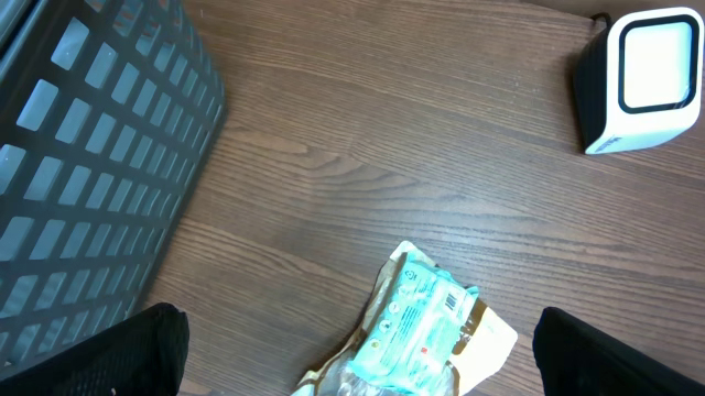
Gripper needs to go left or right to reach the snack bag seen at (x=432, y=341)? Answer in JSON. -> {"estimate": "right"}
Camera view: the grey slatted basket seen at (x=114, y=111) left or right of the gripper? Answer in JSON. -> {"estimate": "left"}
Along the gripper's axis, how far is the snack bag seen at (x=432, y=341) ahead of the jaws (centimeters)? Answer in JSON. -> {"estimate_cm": 17.1}
